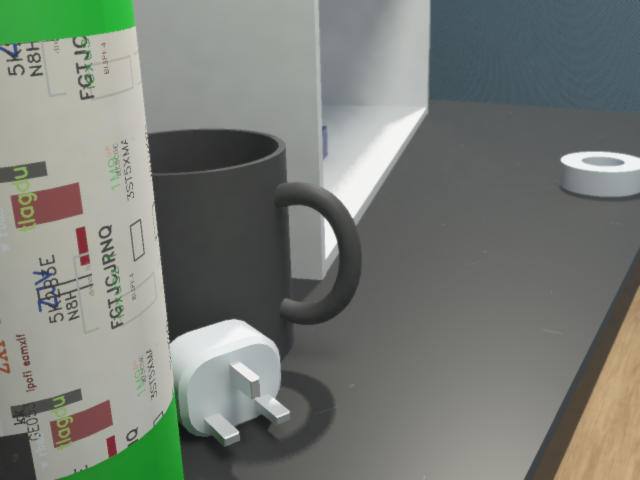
camera range to the charger located at <225, 378>:
28.8 centimeters
camera depth of the surface at <490, 24>:
418.7 centimeters
the surface at <151, 421> depth (from camera):
22.9 centimeters
the surface at <627, 11> distance from viewpoint:
362.8 centimeters
